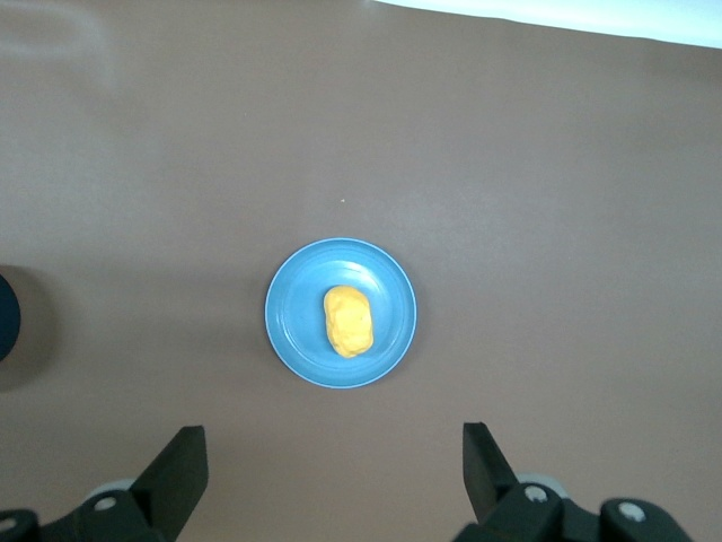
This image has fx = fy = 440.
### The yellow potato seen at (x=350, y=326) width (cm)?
5.8

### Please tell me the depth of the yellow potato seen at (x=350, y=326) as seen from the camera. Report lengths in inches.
21.3

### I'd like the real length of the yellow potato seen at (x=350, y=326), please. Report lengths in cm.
8.8

